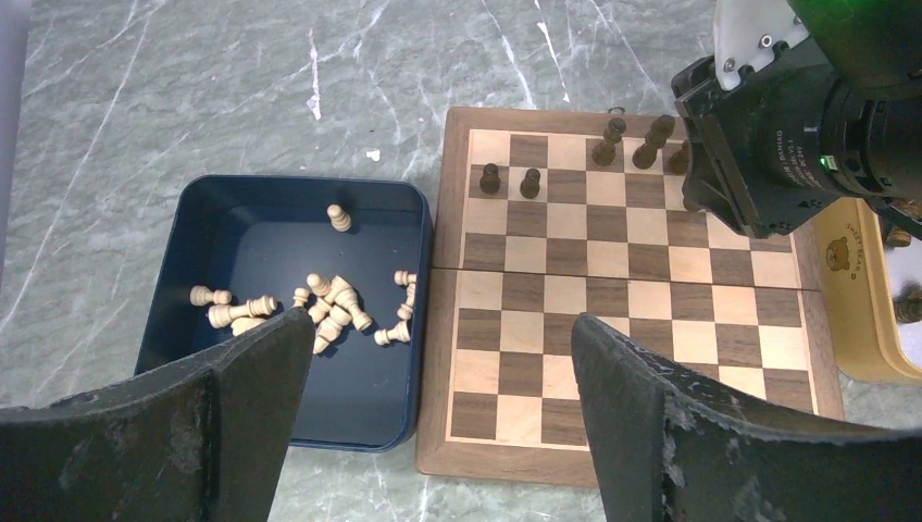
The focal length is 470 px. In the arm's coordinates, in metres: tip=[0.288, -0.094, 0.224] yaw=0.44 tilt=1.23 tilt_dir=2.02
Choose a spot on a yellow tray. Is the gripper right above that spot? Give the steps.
Yellow tray: at (872, 359)
Going straight down, the gripper lands at: (455, 379)
Error right in the image ≈ 0.283 m
Error up in the image ≈ 0.015 m
Image right, in the arm's axes = (cos(yaw), sin(yaw)) = (cos(0.44), sin(0.44)) = (0.905, 0.426)
Image up, in the arm's axes = (-sin(yaw), cos(yaw)) = (-0.426, 0.905)
Move = error right · image right + error up · image up = 0.283 · (0.905, 0.426) + 0.015 · (-0.426, 0.905) = (0.250, 0.134) m
New position = tip + move = (0.288, -0.094) + (0.250, 0.134) = (0.538, 0.040) m
Length of the move = √(0.250² + 0.134²) = 0.284 m
Lined up (within 0.02 m)? 0.284 ≥ 0.02, so no
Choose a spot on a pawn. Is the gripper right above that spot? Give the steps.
Pawn: at (530, 187)
Going straight down, the gripper lands at: (455, 379)
Error right in the image ≈ 0.055 m
Error up in the image ≈ 0.142 m
Image right, in the arm's axes = (cos(yaw), sin(yaw)) = (cos(0.44), sin(0.44)) = (0.905, 0.426)
Image up, in the arm's axes = (-sin(yaw), cos(yaw)) = (-0.426, 0.905)
Move = error right · image right + error up · image up = 0.055 · (0.905, 0.426) + 0.142 · (-0.426, 0.905) = (-0.011, 0.152) m
New position = tip + move = (0.288, -0.094) + (-0.011, 0.152) = (0.277, 0.058) m
Length of the move = √((-0.011)² + 0.152²) = 0.152 m
Lined up (within 0.02 m)? 0.152 ≥ 0.02, so no
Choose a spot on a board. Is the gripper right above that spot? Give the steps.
Board: at (600, 249)
Going straight down, the gripper lands at: (455, 379)
Error right in the image ≈ 0.107 m
Error up in the image ≈ 0.096 m
Image right, in the arm's axes = (cos(yaw), sin(yaw)) = (cos(0.44), sin(0.44)) = (0.905, 0.426)
Image up, in the arm's axes = (-sin(yaw), cos(yaw)) = (-0.426, 0.905)
Move = error right · image right + error up · image up = 0.107 · (0.905, 0.426) + 0.096 · (-0.426, 0.905) = (0.056, 0.132) m
New position = tip + move = (0.288, -0.094) + (0.056, 0.132) = (0.344, 0.038) m
Length of the move = √(0.056² + 0.132²) = 0.143 m
Lined up (within 0.02 m)? 0.143 ≥ 0.02, so no
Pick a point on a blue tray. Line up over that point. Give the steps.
Blue tray: at (254, 238)
Going straight down, the gripper lands at: (455, 379)
Error right in the image ≈ -0.171 m
Error up in the image ≈ 0.116 m
Image right, in the arm's axes = (cos(yaw), sin(yaw)) = (cos(0.44), sin(0.44)) = (0.905, 0.426)
Image up, in the arm's axes = (-sin(yaw), cos(yaw)) = (-0.426, 0.905)
Move = error right · image right + error up · image up = -0.171 · (0.905, 0.426) + 0.116 · (-0.426, 0.905) = (-0.204, 0.032) m
New position = tip + move = (0.288, -0.094) + (-0.204, 0.032) = (0.084, -0.062) m
Length of the move = √((-0.204)² + 0.032²) = 0.206 m
Lined up already (within 0.02 m)? 0.206 ≥ 0.02, so no
